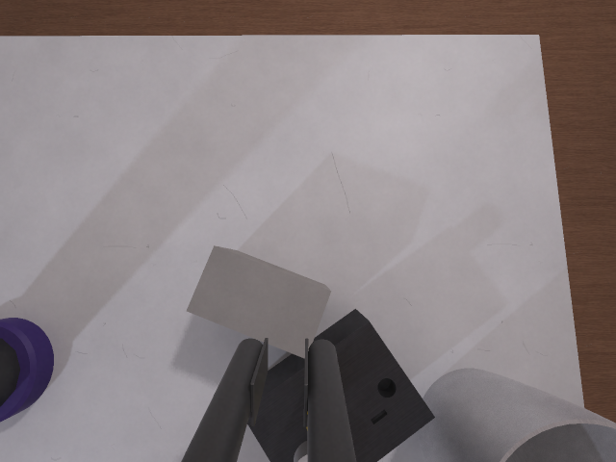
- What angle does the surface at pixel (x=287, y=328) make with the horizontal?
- 0°
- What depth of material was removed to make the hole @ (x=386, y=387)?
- 1.3 cm
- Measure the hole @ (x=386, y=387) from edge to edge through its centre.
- 1.4 cm
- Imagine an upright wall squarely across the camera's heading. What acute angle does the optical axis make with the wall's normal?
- 83°
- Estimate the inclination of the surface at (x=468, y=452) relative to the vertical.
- 3°
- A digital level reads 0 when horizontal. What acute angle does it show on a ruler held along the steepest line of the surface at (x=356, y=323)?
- 89°
